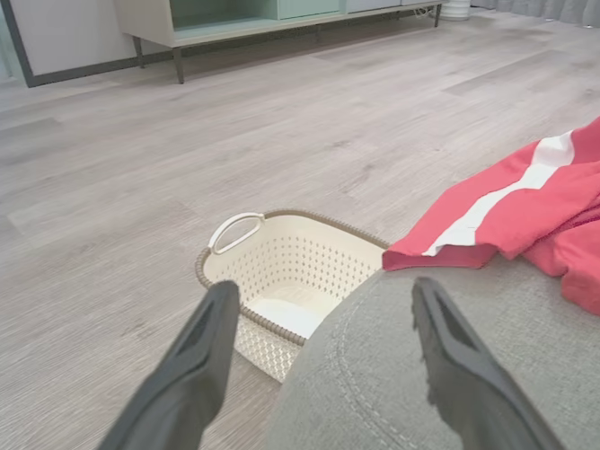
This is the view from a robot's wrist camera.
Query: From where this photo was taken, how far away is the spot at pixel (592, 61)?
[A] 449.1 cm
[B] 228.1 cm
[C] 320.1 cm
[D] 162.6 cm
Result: [B]
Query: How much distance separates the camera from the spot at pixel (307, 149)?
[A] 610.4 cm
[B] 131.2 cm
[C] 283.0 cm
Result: [B]
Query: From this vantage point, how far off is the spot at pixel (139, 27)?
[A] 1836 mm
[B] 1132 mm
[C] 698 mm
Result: [A]
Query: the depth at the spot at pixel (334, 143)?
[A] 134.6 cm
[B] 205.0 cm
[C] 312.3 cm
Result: [A]
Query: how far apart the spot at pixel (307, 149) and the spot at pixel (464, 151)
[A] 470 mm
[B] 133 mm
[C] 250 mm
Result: [A]
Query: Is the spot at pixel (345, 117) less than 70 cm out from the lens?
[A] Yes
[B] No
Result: [B]
